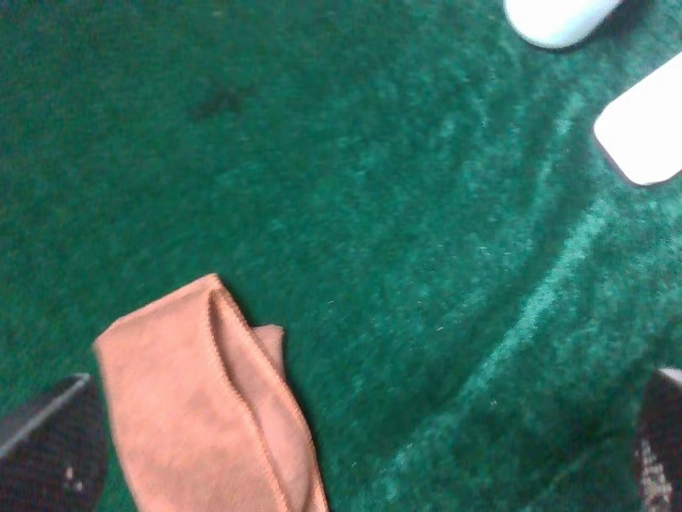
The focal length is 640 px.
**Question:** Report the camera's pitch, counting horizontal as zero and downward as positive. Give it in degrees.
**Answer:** 76 degrees.

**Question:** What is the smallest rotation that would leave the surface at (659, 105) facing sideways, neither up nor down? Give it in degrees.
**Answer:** 79 degrees.

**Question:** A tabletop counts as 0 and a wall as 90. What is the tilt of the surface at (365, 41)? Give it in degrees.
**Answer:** 0 degrees.

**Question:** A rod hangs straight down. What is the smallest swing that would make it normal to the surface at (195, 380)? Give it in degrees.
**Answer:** 8 degrees.

